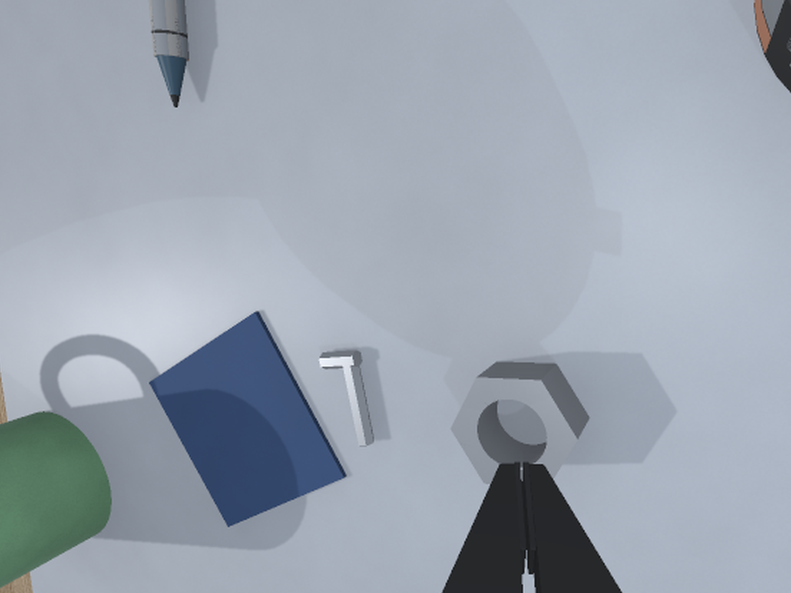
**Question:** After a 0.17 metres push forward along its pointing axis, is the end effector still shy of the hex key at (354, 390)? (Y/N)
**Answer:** N

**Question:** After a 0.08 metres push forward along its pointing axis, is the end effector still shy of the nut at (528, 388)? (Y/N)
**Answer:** N

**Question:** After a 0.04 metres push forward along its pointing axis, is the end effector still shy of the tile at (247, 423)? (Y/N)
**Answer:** Y

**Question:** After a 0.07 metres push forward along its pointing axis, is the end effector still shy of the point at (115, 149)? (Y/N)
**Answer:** Y

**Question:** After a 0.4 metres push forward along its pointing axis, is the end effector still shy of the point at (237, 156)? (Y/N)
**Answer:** N

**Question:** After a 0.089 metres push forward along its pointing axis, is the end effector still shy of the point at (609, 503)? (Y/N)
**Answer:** N

